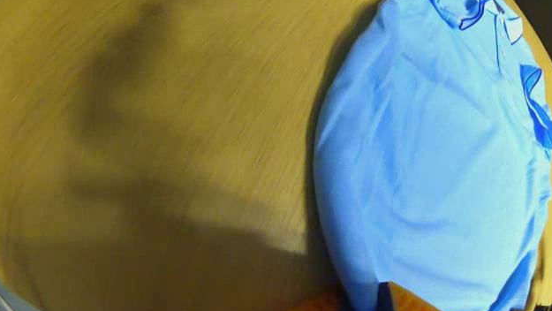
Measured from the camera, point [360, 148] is 5.4 in away.
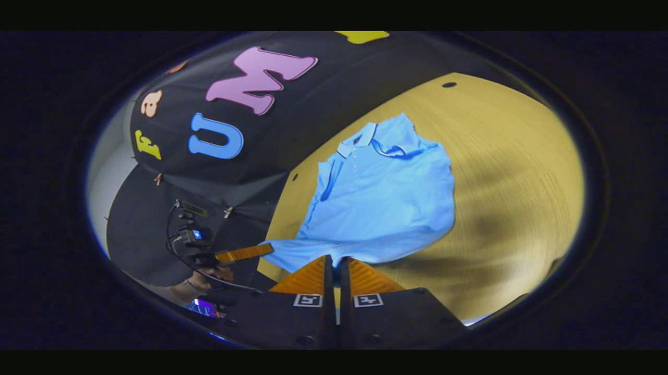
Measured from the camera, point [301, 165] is 35.5 in away.
